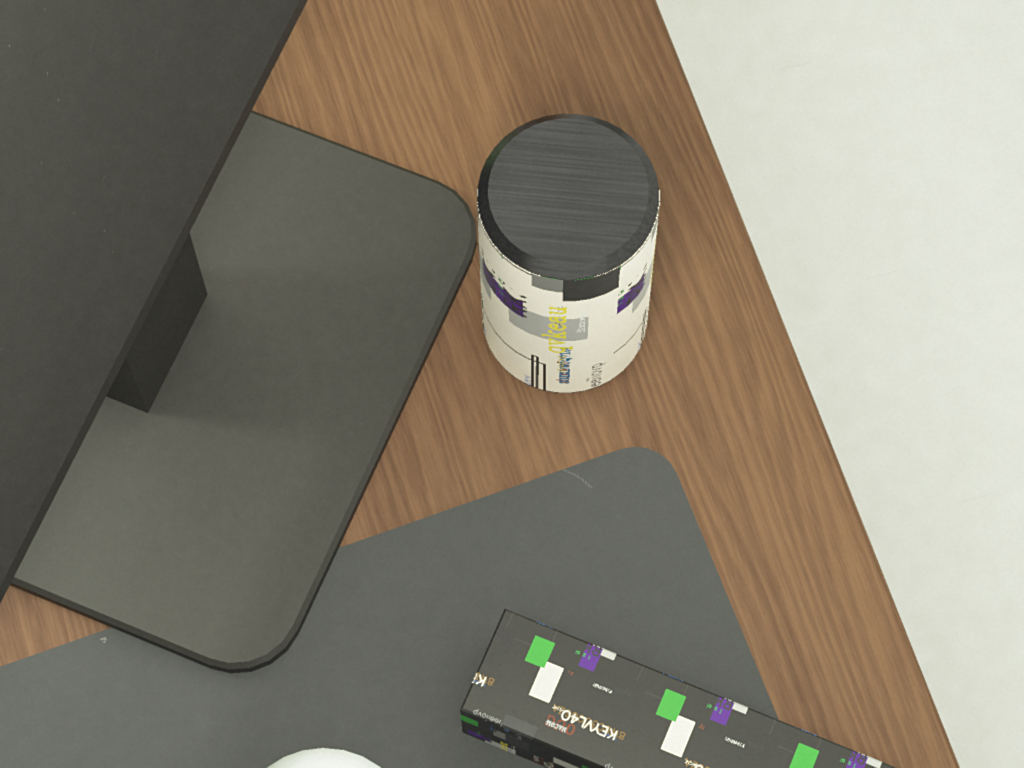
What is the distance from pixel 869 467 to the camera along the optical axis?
1780mm

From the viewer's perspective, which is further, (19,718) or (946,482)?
(946,482)

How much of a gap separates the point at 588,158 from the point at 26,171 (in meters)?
0.244

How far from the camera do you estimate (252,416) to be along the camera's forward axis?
104.2cm

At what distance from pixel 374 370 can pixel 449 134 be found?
0.373ft

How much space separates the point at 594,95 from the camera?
110.5 cm

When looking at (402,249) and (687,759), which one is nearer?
(687,759)

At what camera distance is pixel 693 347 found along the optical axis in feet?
3.491

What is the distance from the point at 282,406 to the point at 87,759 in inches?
6.14

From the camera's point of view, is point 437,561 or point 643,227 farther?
point 437,561

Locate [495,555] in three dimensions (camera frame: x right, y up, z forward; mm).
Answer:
(-6, -67, 1032)

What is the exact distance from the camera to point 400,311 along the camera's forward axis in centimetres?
105.8

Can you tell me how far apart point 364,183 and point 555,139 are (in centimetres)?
13.9

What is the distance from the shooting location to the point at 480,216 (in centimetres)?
95.6

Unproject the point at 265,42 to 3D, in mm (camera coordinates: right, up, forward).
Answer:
(-90, 125, 972)

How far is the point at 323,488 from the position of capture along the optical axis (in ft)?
3.384

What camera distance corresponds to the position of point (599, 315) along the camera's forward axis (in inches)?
38.74
